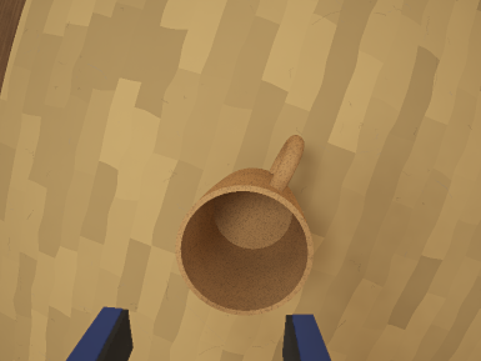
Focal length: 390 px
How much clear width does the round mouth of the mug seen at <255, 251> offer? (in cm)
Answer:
7.2 centimetres
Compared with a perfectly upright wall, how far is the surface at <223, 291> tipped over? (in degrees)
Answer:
1 deg
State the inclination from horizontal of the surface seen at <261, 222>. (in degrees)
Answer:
0 deg
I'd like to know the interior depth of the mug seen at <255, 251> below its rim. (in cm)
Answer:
10.2 centimetres
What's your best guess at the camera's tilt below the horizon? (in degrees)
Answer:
80 deg
